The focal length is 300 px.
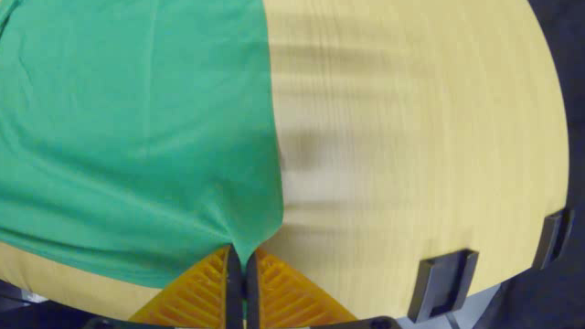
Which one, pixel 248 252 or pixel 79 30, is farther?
pixel 79 30

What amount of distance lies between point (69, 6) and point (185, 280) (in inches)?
12.12

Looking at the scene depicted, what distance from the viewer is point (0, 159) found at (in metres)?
0.184

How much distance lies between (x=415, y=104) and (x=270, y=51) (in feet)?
0.421

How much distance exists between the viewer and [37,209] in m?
0.188

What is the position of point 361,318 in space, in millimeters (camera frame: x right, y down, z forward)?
(66, 154, 220)

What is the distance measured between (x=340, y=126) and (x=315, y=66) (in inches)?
2.23

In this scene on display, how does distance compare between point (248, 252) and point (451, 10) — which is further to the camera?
point (451, 10)

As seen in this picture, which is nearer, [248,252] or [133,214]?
[248,252]

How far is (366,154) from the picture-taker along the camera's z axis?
22.0cm

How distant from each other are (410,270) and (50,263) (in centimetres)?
33.1

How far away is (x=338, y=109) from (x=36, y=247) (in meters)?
0.308

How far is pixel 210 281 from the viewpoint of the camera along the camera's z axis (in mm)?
113

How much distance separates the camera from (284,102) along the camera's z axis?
21.6 centimetres

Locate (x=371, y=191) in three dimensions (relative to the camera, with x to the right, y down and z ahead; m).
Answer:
(0.061, 0.024, 0.220)

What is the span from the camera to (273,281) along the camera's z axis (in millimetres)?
119

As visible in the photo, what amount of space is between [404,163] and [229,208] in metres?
0.138

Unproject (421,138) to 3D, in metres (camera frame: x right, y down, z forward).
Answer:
(0.106, -0.020, 0.223)

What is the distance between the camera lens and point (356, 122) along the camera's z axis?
21.9 cm

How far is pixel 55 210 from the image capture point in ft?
0.623

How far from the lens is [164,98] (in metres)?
0.206
